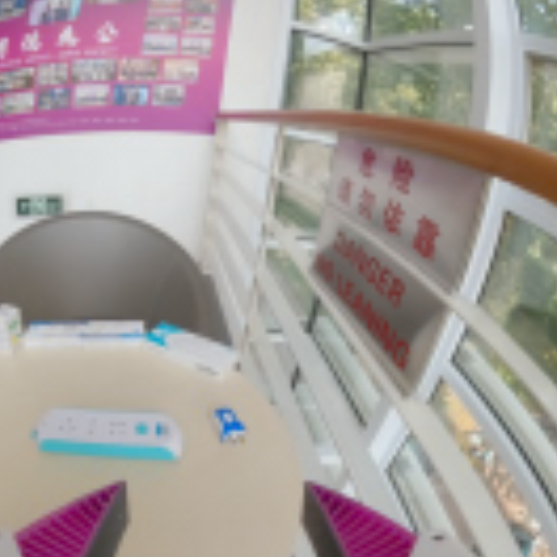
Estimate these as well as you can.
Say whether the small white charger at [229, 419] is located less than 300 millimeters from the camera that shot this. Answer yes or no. No.
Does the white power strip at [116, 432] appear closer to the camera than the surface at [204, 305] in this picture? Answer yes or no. Yes.
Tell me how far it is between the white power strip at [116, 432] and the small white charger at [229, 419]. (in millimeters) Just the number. 156
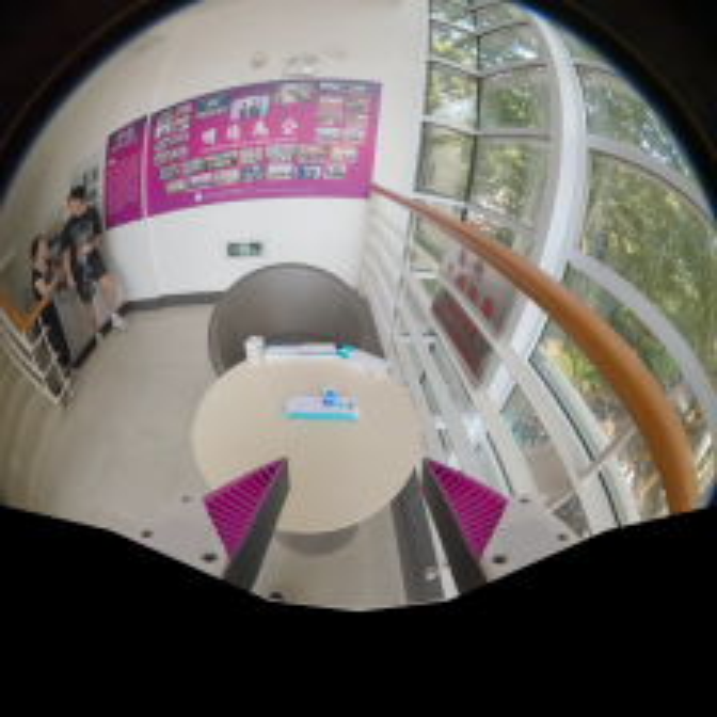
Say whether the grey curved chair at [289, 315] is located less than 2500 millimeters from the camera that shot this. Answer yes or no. Yes.
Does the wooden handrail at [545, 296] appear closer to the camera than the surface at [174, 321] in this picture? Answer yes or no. Yes.
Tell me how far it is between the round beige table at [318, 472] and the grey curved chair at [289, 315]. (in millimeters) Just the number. 1027
